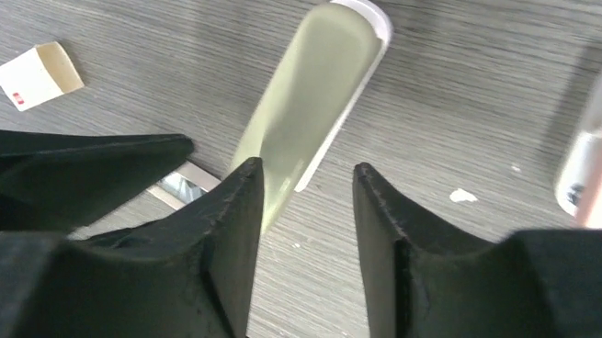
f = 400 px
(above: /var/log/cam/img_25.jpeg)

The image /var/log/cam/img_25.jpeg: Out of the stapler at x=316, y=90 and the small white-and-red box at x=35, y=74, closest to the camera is the stapler.
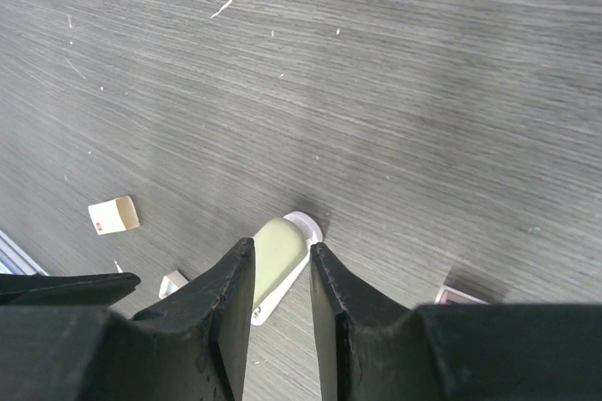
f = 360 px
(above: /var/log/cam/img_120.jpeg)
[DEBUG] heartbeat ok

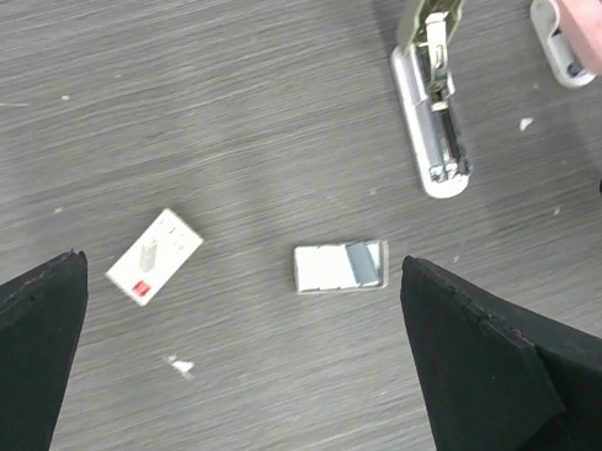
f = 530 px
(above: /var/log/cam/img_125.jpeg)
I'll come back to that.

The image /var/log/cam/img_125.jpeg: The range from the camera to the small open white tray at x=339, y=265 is 339 millimeters.
